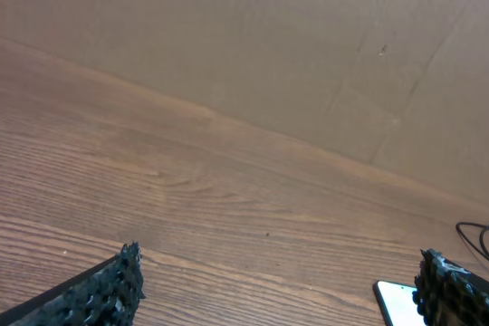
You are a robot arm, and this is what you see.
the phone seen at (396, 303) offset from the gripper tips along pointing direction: 6.2 inches
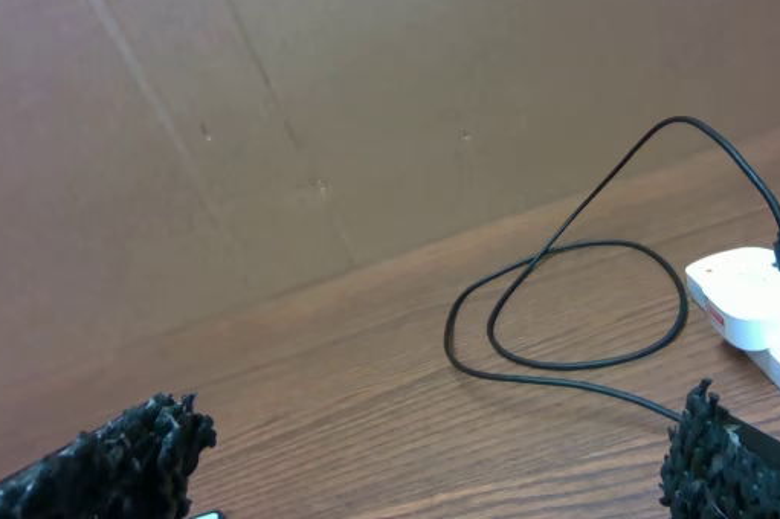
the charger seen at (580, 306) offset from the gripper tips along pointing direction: 11.2 inches
